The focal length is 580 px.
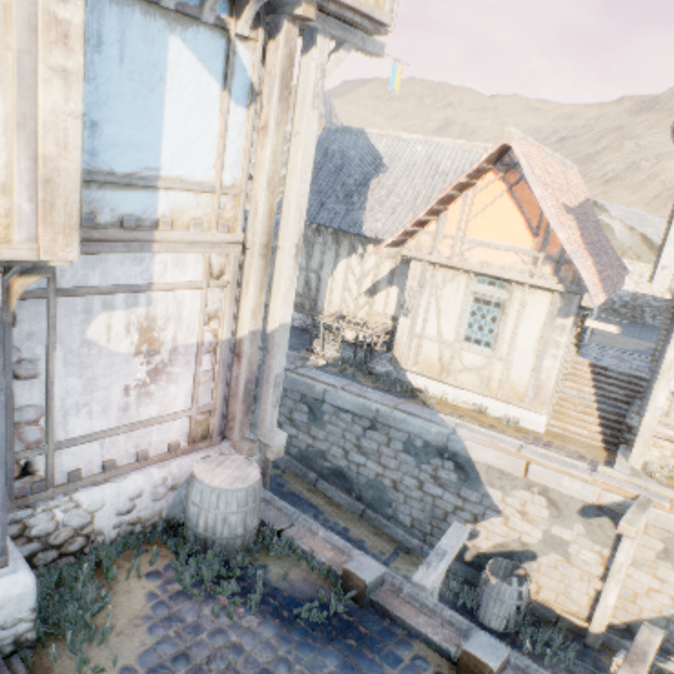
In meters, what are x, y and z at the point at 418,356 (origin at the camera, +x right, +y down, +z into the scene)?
(2.08, 0.52, 15.02)

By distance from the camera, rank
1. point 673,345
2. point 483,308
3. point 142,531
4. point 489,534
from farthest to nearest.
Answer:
point 483,308
point 489,534
point 673,345
point 142,531

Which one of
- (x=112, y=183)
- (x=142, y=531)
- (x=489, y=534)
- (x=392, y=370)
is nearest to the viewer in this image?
(x=112, y=183)

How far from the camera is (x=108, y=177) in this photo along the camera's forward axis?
6.14m

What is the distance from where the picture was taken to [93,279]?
20.9ft

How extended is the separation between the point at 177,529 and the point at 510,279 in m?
9.15

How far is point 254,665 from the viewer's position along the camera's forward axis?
6.04 metres

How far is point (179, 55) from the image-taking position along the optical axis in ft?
21.0

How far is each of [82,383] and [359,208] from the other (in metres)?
12.7

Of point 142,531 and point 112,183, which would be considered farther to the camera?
point 142,531

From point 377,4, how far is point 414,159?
10.9 metres

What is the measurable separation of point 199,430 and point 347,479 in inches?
272

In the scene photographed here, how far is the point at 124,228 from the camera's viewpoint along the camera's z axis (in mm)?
6426

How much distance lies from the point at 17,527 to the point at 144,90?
4.91m

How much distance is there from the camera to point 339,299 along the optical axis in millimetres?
18665

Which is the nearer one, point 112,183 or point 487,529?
point 112,183

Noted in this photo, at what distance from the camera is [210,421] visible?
8.33 m

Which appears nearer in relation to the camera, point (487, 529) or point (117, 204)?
point (117, 204)

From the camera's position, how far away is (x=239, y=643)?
6290 millimetres

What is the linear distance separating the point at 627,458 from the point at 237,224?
9.72m

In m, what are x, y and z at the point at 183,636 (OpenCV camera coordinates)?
(-1.69, 3.29, 6.26)

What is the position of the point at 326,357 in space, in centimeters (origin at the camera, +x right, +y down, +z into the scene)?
(-29, 62, 1652)

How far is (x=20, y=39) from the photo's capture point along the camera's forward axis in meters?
4.19
